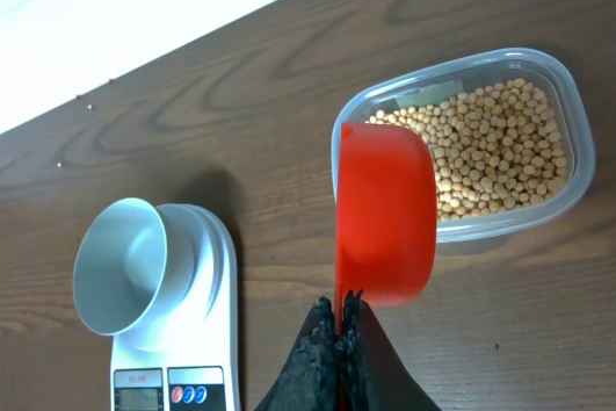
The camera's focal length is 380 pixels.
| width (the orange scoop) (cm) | 2.8 |
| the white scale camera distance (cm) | 35.3 |
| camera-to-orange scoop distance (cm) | 10.1 |
